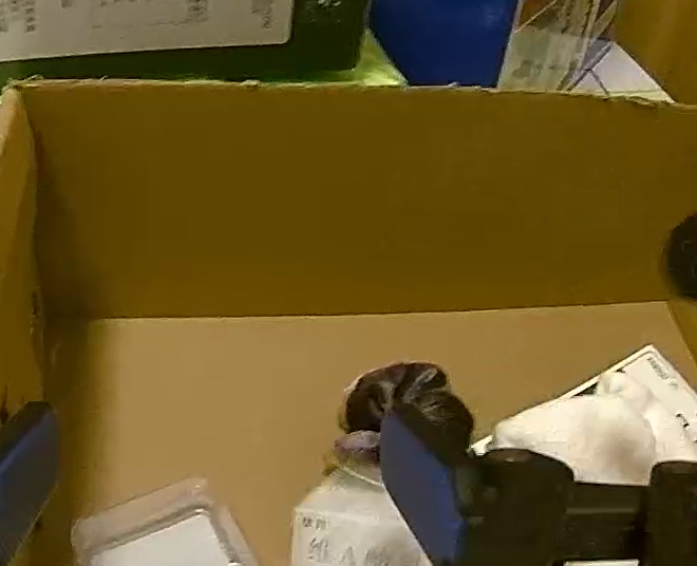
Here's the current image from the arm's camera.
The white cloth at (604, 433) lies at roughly 244 mm from the camera.
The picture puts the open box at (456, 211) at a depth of 340 mm.
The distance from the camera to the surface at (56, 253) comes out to 315 mm.
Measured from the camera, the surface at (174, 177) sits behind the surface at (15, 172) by 54 mm.
